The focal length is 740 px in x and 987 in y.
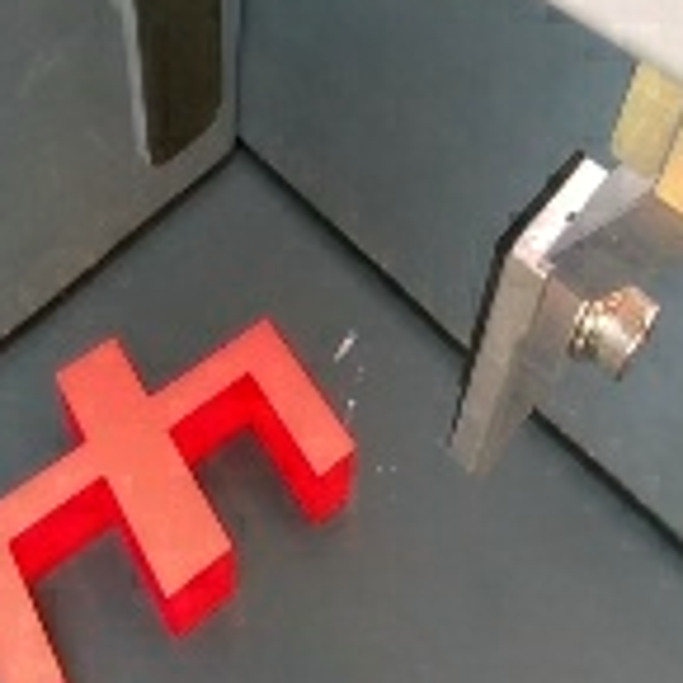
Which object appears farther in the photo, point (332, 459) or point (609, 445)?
point (609, 445)

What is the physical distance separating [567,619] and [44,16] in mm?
330

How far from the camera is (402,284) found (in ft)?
1.305

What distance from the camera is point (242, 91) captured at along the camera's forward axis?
445 millimetres

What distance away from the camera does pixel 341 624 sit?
30.6 cm

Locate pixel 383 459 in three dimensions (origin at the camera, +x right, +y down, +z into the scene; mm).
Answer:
(19, 42, 348)

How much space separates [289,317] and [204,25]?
252 mm

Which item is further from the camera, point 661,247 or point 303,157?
point 303,157

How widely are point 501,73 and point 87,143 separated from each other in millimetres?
211

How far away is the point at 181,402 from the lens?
0.318 meters

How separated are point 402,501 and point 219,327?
118 millimetres

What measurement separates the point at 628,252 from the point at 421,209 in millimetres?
286

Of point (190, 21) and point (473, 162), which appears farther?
point (473, 162)

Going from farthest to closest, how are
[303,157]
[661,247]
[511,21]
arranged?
[303,157] → [511,21] → [661,247]

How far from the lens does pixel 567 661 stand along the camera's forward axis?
0.307 meters

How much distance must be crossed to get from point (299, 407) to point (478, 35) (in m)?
0.161

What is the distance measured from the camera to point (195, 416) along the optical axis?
321mm

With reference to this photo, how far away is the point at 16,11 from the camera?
36.1 centimetres

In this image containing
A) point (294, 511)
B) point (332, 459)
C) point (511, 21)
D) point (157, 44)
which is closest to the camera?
point (157, 44)

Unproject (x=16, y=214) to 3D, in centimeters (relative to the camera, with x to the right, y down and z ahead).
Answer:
(-16.4, -4.8, 36.0)

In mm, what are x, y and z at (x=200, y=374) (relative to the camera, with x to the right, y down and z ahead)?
(-64, 11, 327)

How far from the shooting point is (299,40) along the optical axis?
0.421 m

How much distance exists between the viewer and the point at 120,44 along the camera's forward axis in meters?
0.395
